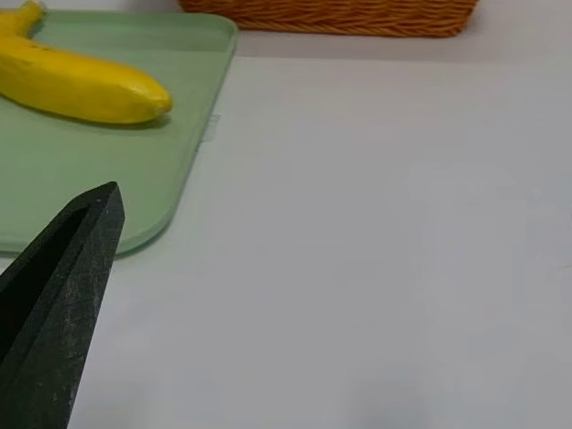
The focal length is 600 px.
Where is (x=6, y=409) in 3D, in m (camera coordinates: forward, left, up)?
(0.072, 0.034, -0.024)

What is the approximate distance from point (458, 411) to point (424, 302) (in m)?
0.05

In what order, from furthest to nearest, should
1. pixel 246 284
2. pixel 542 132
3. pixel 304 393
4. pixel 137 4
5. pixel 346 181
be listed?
pixel 137 4 > pixel 542 132 > pixel 346 181 > pixel 246 284 > pixel 304 393

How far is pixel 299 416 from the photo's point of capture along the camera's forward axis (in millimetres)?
224

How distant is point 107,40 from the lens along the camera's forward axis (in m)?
0.47

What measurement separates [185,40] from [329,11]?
113mm

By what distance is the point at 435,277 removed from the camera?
0.28 metres

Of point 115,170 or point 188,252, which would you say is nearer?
point 188,252

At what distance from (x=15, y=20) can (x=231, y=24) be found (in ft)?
0.51

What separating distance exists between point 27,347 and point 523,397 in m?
0.20

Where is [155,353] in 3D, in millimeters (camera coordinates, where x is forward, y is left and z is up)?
(248, 54, -58)

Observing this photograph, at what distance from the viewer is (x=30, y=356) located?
3.07 inches

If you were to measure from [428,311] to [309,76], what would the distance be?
21.9cm

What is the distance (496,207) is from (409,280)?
0.07 metres

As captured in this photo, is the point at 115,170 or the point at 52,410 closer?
the point at 52,410

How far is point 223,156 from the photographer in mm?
351

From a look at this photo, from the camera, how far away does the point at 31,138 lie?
0.36m

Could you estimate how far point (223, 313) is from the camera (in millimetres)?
262

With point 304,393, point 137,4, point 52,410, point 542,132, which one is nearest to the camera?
point 52,410

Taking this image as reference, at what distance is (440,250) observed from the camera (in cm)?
28.9

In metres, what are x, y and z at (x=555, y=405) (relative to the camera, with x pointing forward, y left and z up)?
(0.225, -0.104, -0.074)

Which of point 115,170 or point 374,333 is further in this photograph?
point 115,170

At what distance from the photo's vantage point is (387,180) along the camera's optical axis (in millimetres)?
332
